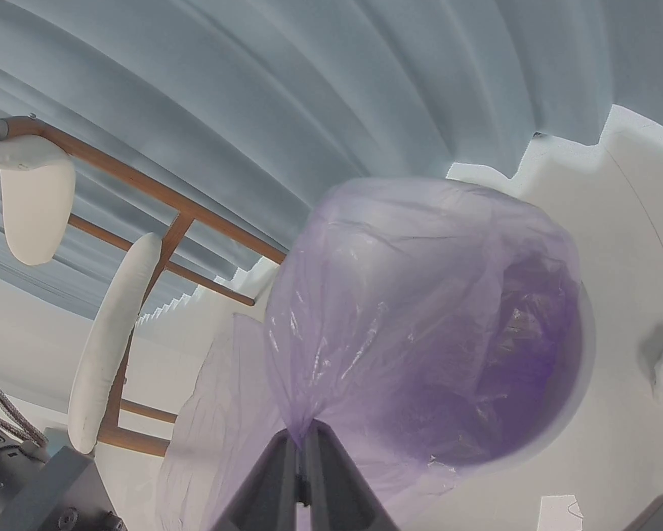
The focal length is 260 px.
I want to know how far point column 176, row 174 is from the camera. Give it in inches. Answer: 20.0 inches
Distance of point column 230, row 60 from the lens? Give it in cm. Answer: 37.5 centimetres
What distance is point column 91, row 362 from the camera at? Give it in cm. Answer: 22.1 centimetres
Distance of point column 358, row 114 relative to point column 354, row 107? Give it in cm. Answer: 1.4 centimetres
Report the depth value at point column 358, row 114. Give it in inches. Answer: 15.4 inches
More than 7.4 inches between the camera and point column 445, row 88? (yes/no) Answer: Yes
